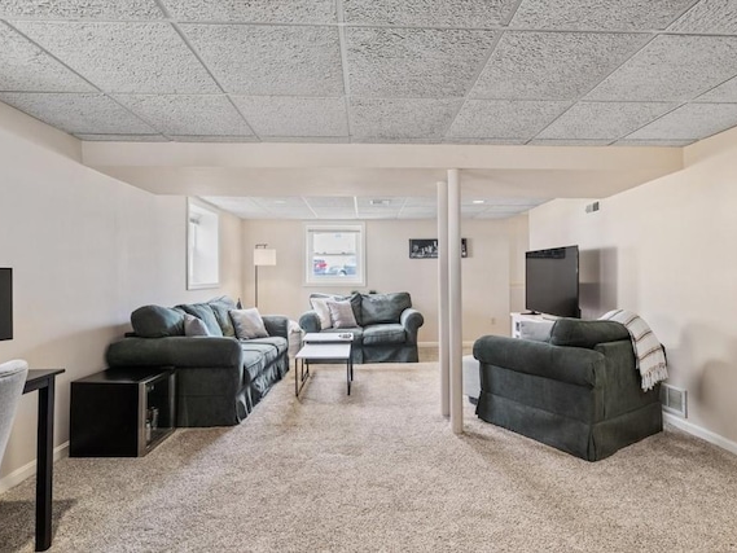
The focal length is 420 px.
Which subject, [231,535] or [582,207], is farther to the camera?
[582,207]

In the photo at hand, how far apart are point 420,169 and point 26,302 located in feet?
8.67

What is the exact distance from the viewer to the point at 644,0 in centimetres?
147

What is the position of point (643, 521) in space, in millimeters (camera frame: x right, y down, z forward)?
(1294, 1153, 1953)

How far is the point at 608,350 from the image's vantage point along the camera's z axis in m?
2.67

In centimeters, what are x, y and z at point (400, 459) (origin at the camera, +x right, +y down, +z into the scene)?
(21, 116, 268)

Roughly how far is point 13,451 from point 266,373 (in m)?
2.04

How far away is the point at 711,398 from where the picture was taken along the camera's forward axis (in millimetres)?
2883

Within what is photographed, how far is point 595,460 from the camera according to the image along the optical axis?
8.46 feet

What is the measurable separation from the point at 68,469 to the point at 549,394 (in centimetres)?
308

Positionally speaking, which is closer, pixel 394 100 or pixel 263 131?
pixel 394 100

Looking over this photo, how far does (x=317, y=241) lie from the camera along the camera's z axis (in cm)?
708

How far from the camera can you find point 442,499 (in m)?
2.18

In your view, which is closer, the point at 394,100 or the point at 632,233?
the point at 394,100

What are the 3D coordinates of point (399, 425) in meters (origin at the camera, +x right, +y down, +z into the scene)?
(0.24, 1.16, 3.29)

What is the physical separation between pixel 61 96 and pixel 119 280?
1.60 meters

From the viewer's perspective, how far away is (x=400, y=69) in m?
1.98

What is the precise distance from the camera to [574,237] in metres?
4.73

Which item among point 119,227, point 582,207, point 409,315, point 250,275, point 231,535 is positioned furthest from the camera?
point 250,275

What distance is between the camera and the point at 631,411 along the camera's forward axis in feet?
9.26

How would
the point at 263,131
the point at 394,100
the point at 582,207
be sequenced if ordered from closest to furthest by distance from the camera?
the point at 394,100 → the point at 263,131 → the point at 582,207

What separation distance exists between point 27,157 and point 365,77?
6.83 feet

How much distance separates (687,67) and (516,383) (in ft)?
6.97
